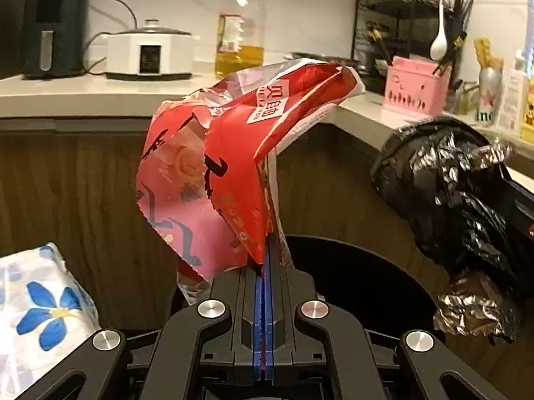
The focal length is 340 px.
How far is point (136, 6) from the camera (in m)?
1.05
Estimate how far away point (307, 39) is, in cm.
125.8
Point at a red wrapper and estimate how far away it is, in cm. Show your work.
Pixel: (177, 177)
Edge pixels: (174, 251), (280, 64)
Apparent size = sqrt((280 - 174)**2 + (251 - 64)**2) = 215 px
True size ~ 7.8 cm
Distance = focal length * true size / apparent size = 340 * 7.8 / 215 = 12.3 cm
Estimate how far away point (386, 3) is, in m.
1.10
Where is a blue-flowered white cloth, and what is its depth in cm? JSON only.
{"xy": [34, 314], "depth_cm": 26.3}
